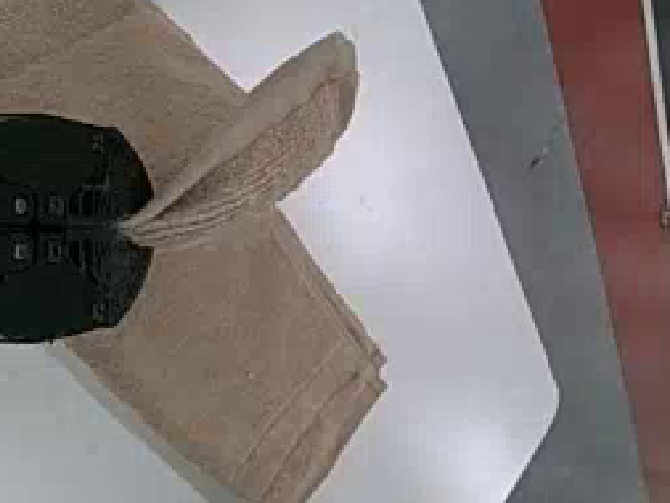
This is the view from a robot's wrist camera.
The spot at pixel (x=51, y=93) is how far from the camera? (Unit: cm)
Depth: 31.8 cm.
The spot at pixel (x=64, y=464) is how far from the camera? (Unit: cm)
Depth: 36.5 cm.
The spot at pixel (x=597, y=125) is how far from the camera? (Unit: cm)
Depth: 247.3 cm.
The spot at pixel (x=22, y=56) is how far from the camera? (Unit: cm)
Depth: 30.8 cm.
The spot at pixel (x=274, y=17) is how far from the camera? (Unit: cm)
Depth: 40.7 cm.
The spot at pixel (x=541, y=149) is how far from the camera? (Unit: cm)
Depth: 220.5 cm.
